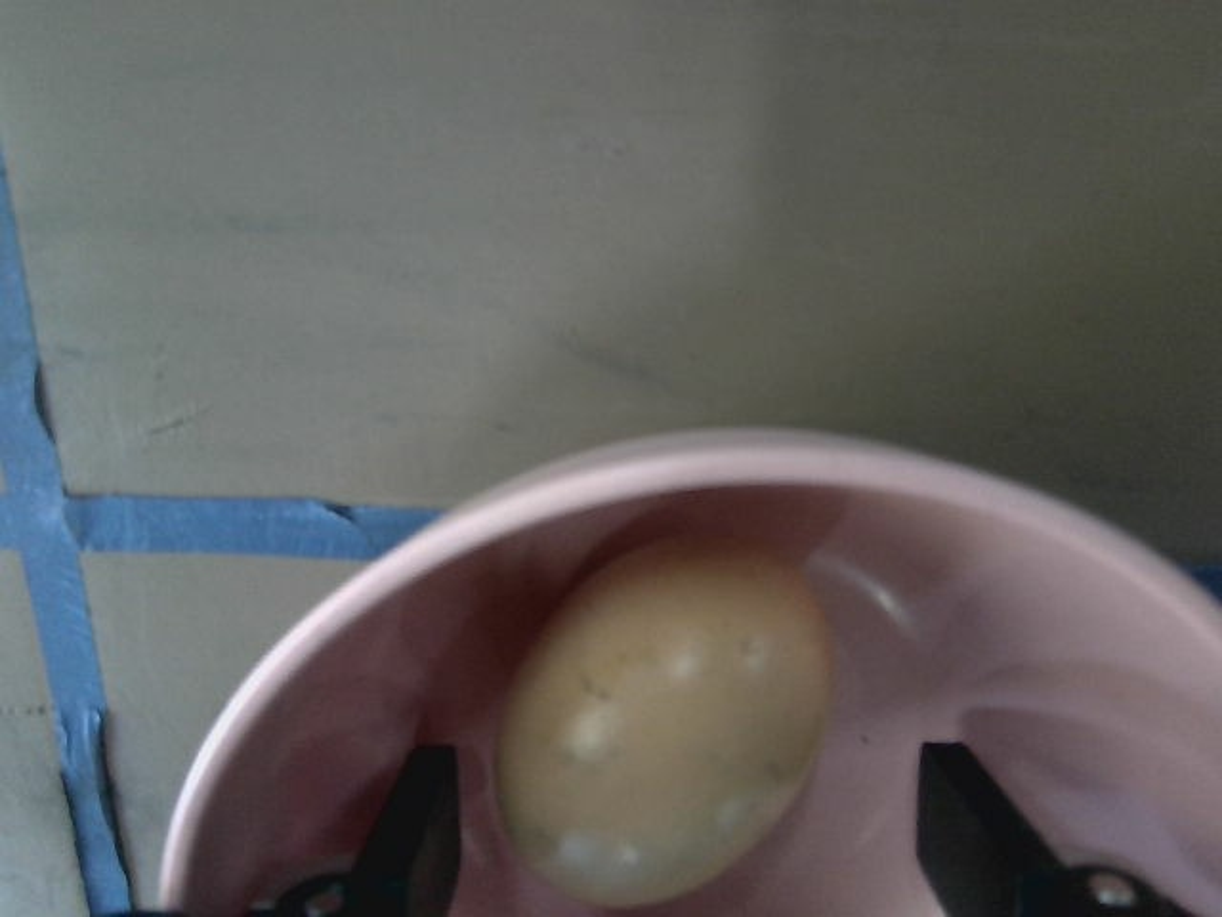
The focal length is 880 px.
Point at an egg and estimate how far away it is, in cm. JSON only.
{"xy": [669, 705], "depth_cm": 11.5}
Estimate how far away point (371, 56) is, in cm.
12.2
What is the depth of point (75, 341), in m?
0.136
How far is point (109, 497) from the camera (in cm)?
14.5
